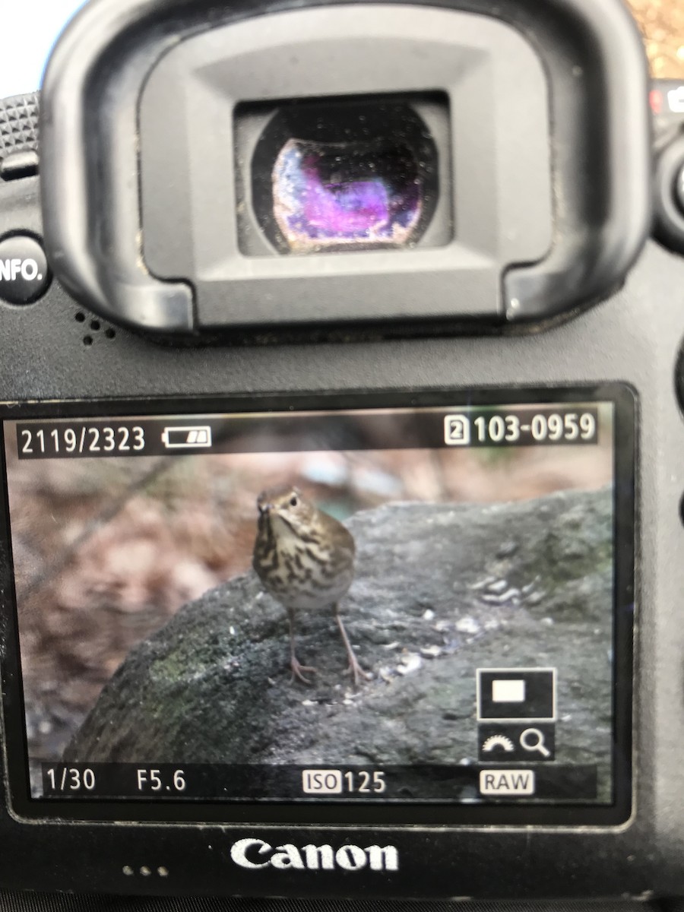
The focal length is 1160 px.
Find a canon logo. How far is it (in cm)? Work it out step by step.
Pixel: (313, 857)
Edge pixels: (231, 853), (397, 859)
Apparent size = √((397 − 231)² + (859 − 853)²) = 166 px
True size ≈ 1.7 cm
Depth = focal length × true size / apparent size = 1160 × 1.7 / 166 = 11.9 cm
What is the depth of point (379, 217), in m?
0.112
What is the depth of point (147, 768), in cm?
12.0
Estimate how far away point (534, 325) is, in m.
0.112
